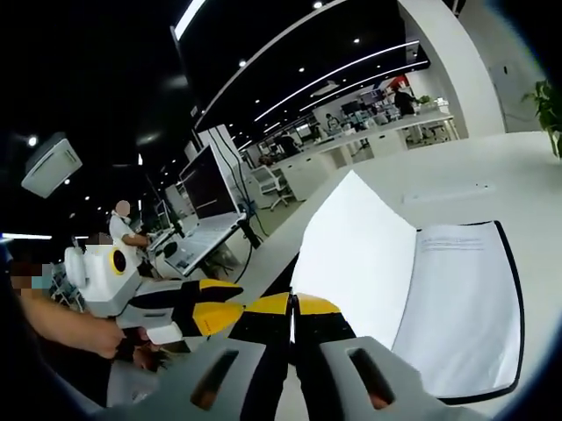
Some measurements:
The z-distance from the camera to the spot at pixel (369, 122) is 2.80m.
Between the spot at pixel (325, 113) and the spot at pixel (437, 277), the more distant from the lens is the spot at pixel (325, 113).
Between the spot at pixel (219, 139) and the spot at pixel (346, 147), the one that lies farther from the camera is the spot at pixel (219, 139).
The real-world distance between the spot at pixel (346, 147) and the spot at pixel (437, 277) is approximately 3.32m.
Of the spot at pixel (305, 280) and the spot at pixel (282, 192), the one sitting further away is the spot at pixel (282, 192).
